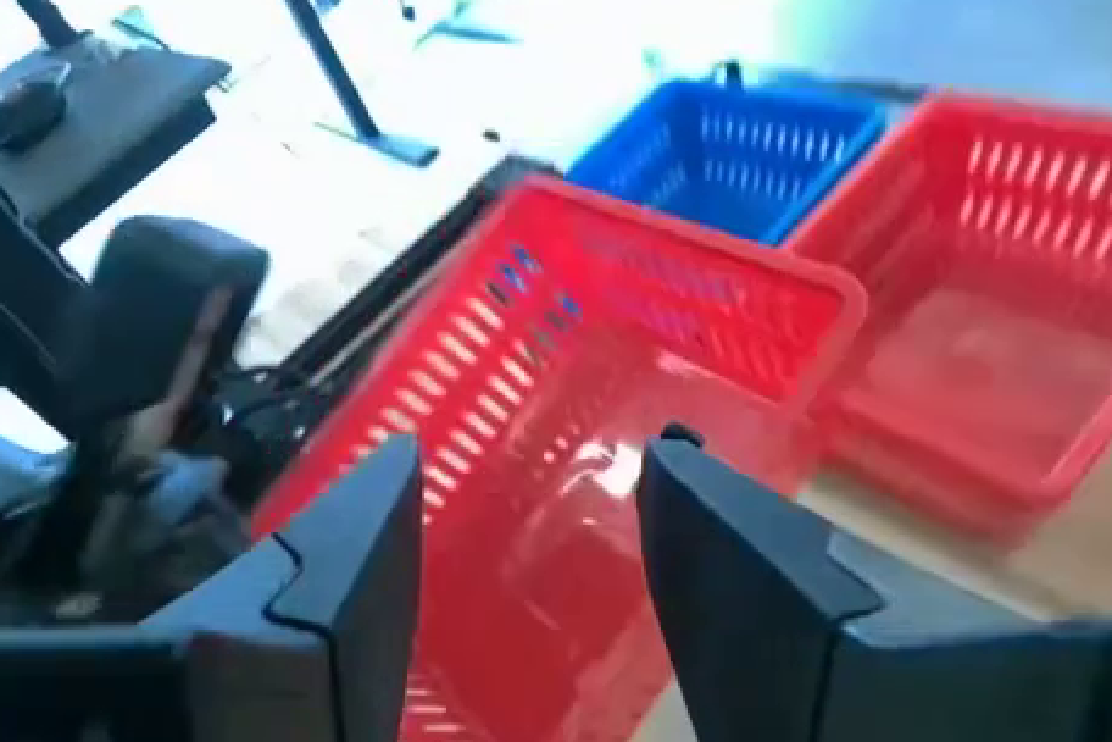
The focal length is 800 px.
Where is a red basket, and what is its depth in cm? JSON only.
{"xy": [1022, 225], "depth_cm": 32.1}
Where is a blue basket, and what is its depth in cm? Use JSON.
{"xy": [730, 157], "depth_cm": 42.6}
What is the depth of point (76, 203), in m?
0.805
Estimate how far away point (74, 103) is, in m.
0.979
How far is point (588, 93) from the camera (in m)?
2.545
